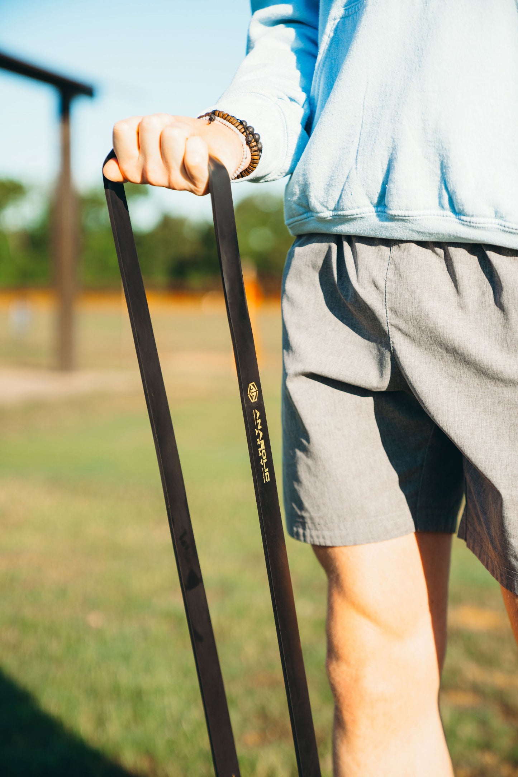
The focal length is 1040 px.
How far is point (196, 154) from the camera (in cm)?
80.5
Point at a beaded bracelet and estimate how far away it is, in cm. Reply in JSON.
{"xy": [246, 133], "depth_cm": 88.1}
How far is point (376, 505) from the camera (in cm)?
89.3
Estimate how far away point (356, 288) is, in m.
0.865
